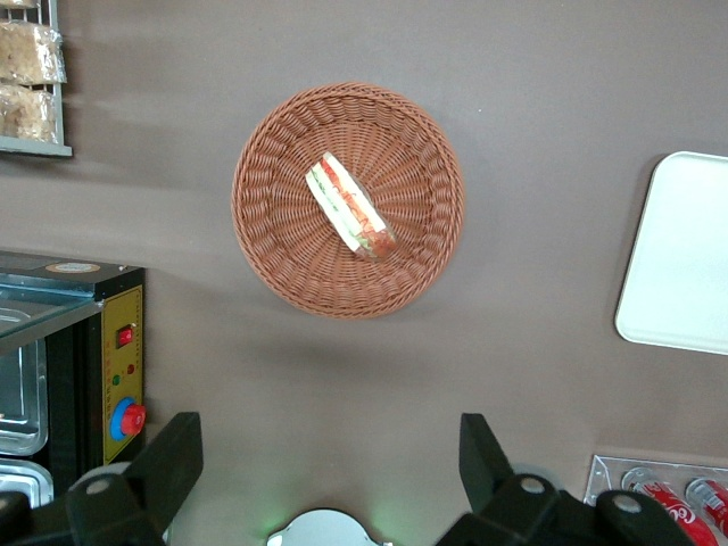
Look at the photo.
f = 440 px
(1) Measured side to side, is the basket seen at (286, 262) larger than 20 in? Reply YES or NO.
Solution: NO
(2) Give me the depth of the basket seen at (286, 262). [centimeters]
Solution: 60.5 cm
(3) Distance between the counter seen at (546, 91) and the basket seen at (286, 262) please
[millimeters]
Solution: 411 mm
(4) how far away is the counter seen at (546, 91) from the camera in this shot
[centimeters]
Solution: 57.2 cm
